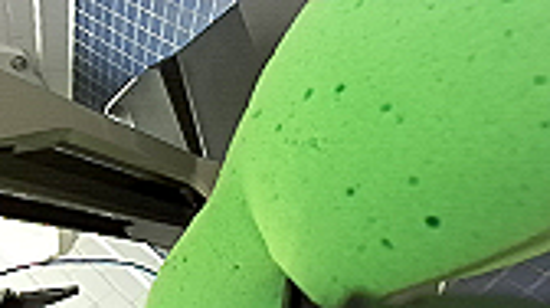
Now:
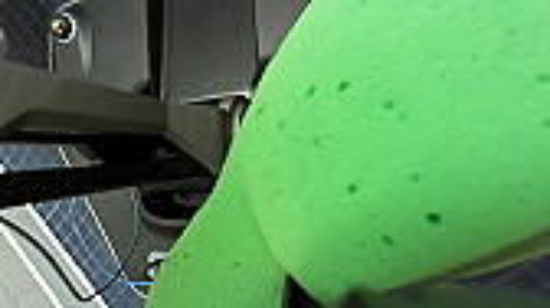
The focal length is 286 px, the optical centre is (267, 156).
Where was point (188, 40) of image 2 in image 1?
[212, 107]
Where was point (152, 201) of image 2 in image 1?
hidden
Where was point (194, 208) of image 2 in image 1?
hidden
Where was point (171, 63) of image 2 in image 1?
[205, 133]
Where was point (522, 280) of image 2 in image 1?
out of view
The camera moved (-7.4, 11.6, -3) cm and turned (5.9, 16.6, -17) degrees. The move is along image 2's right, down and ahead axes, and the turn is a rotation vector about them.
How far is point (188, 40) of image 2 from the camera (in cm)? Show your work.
Same point in image 1: (212, 107)
Lens distortion: small
With the camera's turn undone = (212, 107) rotated by (-5.9, -16.6, 17) degrees = (136, 105)
Parallax in y = 105 - 40 = 65 px
Pixels from centre = 105 - 156 = -51 px
Depth = (focal length * move down - pixels from centre * move ahead) / parallax = (286 * 11.6 - (-51) * (-3)) / 65 = (3317.6 - 153) / 65 = 3164.6 / 65 = 48.7 cm
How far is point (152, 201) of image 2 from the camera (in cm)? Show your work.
Same point in image 1: hidden, so can't triangulate
Estimated depth ~ 44.6 cm
